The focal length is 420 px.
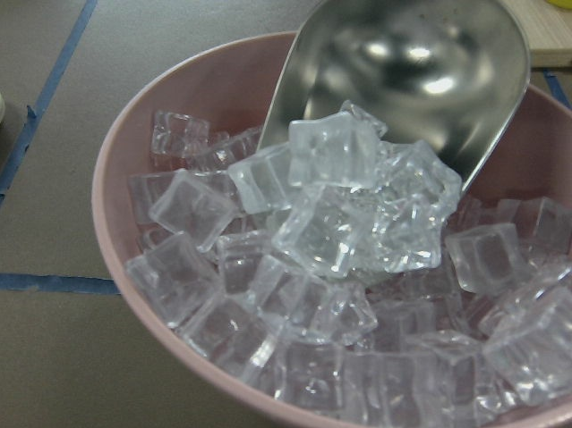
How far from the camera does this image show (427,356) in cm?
15.3

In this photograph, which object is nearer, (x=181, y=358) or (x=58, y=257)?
(x=181, y=358)

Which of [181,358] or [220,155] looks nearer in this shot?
[181,358]

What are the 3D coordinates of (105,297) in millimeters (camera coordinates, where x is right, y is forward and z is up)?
(-101, 232, -46)

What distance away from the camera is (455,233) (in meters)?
0.202

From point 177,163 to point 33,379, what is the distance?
13.1cm

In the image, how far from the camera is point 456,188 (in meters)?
0.178

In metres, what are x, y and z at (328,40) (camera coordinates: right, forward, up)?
(0.020, 0.203, 0.085)

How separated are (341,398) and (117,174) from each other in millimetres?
122

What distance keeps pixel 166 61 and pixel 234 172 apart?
0.204 metres

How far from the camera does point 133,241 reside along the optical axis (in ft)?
0.549

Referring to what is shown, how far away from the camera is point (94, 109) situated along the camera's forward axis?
30.9 cm

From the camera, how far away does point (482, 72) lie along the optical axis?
0.187 m

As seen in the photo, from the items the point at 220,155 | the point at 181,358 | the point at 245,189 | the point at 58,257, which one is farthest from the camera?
the point at 58,257

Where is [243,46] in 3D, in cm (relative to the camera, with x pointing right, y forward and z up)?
(-2.2, 20.9, 8.4)

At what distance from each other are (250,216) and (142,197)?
0.153 ft

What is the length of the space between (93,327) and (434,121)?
20.4 centimetres

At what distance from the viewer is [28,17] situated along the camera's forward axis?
370mm

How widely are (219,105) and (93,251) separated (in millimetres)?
115

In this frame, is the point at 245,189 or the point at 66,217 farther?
the point at 66,217

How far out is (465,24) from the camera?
0.615ft

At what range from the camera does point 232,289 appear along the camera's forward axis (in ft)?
0.533

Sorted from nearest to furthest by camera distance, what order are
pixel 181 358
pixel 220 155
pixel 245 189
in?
1. pixel 181 358
2. pixel 245 189
3. pixel 220 155
